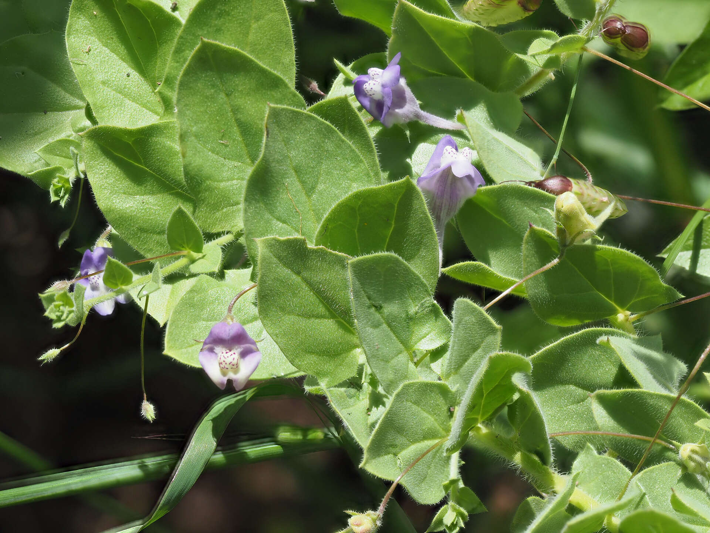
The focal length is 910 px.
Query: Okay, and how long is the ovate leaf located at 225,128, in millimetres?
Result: Around 17 mm, longest side.
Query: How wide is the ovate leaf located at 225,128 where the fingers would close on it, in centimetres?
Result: It's about 1.1 cm across.
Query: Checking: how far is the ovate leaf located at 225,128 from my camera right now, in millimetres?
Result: It's 87 mm away.
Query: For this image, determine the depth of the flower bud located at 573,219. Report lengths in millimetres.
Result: Close to 82 mm.
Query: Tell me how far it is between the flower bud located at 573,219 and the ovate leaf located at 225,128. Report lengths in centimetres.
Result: Approximately 3.4 cm.
